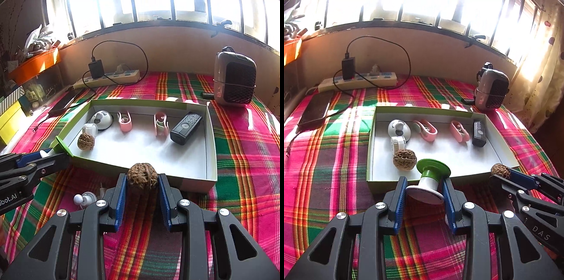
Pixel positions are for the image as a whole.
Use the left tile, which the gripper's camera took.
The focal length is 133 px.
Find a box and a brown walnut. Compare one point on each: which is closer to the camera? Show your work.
Box: pixel (211, 151), depth ≈ 16.0 cm
Brown walnut: pixel (142, 175), depth ≈ 10.9 cm
Depths: 10.9 < 16.0
Answer: brown walnut
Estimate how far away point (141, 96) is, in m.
0.326
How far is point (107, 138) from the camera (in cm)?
22.7
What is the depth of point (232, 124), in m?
0.222
